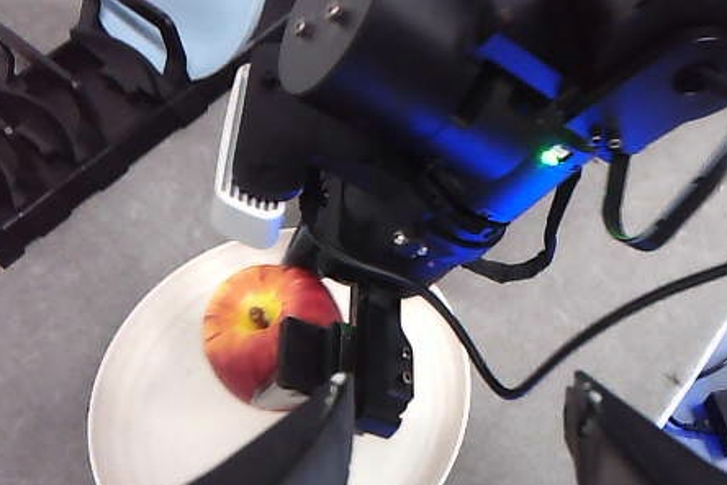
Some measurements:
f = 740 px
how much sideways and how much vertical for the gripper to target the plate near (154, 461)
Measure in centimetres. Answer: That's 16.1 cm to the left and 17.1 cm down.
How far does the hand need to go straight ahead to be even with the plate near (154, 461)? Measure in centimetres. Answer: About 21.4 cm along the axis.
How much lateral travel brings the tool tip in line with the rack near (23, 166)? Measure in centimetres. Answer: That's 27.5 cm to the left.
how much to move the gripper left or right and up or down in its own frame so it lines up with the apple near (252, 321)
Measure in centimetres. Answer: The sideways and vertical offset from the gripper's axis to the apple near (252, 321) is 10.0 cm to the left and 8.7 cm down.
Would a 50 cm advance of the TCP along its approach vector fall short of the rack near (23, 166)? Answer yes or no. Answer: No
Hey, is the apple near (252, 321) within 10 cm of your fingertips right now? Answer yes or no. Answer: No
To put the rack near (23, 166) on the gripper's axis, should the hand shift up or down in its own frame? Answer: To aim directly at the rack near (23, 166), the end effector must shift, in its own frame, down.
